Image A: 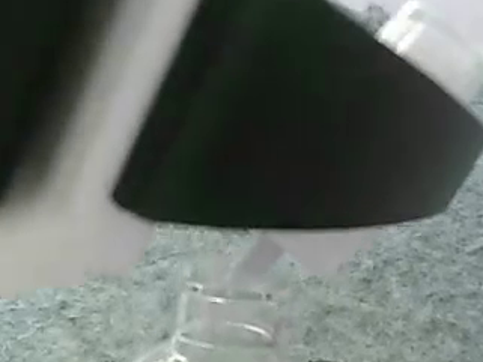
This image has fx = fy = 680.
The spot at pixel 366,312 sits 275 mm from the camera.
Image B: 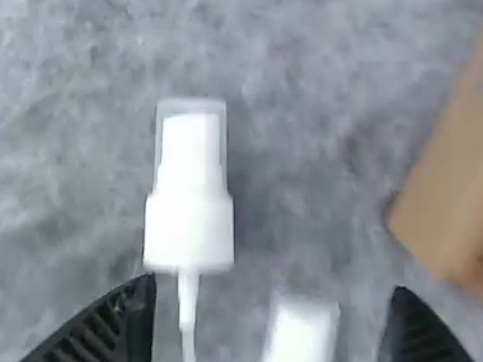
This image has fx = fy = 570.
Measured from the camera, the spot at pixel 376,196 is 187 mm away.
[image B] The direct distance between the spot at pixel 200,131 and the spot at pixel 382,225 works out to 71 mm.
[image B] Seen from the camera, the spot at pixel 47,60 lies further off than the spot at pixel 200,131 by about 28 mm.
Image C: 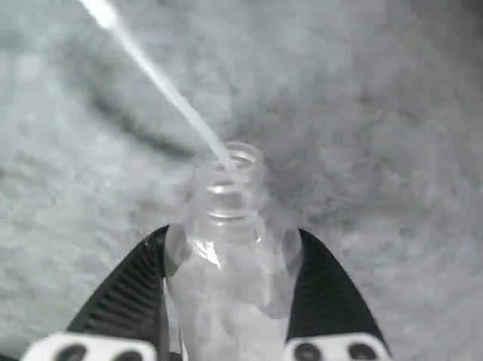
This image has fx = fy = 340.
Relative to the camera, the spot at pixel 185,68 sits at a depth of 101 mm.
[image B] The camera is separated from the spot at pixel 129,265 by 186 mm.
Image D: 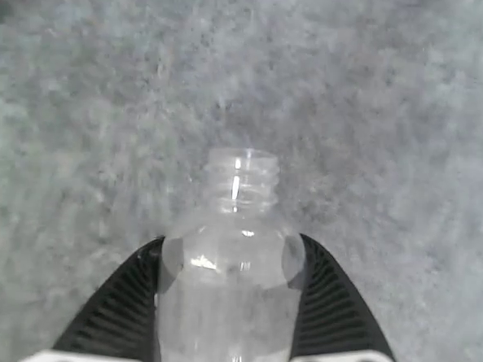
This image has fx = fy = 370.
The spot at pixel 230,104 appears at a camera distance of 147 mm.
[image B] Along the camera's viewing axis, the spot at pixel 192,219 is 156 mm out.
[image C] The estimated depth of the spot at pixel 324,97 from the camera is 104 mm.
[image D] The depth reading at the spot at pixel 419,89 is 160 mm.
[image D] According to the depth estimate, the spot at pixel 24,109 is 135 mm from the camera.
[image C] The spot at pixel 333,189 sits 122 mm from the camera.
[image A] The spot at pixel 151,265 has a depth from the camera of 296 mm.
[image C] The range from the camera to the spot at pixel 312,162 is 117 mm.
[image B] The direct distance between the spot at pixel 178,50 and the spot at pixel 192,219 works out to 61 mm.
